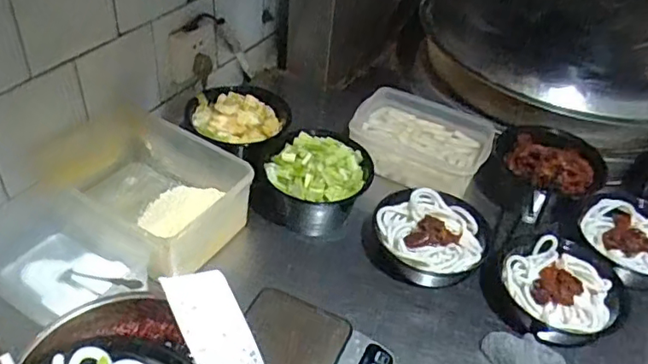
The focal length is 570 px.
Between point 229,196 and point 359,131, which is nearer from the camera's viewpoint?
point 229,196

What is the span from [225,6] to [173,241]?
0.590m

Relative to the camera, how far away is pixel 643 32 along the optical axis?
5.029 ft

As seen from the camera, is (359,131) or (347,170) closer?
(347,170)

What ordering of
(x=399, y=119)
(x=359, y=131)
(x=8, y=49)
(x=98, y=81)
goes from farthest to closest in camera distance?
(x=399, y=119)
(x=359, y=131)
(x=98, y=81)
(x=8, y=49)

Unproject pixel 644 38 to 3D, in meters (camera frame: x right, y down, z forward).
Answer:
(0.850, -0.382, 1.541)

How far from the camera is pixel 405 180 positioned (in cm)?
98.9

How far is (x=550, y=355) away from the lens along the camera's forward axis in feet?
2.421

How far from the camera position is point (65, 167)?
33.46 inches

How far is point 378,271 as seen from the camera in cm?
84.0

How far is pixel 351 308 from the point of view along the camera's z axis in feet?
2.501

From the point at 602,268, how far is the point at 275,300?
47.5 cm

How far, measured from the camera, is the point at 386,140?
0.974 metres

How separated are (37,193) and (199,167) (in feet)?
0.771

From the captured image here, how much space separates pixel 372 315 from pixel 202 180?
1.151 ft

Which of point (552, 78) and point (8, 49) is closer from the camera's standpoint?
point (8, 49)

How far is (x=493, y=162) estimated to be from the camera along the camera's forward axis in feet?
3.174

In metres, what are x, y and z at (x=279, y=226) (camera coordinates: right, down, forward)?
(-0.069, 0.069, 0.871)

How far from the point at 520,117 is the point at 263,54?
0.548 meters

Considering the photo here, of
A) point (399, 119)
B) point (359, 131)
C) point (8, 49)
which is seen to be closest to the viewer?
point (8, 49)

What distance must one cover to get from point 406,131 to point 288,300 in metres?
0.436

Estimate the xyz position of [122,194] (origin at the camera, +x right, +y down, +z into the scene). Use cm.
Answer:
(-32.0, 2.0, 88.6)

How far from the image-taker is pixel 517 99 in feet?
3.471
